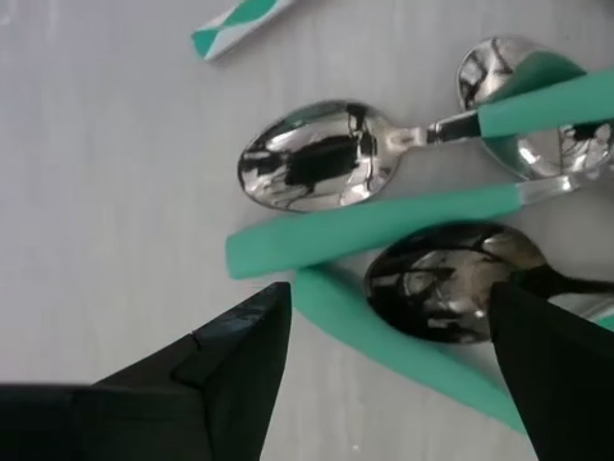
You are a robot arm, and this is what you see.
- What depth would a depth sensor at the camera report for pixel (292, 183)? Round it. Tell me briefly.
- By my estimate, pixel (292, 183) is 15 centimetres from the camera.
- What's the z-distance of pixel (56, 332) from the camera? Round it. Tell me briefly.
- The camera sees pixel (56, 332) at a depth of 20 centimetres.
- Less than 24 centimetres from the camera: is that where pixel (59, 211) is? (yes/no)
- yes
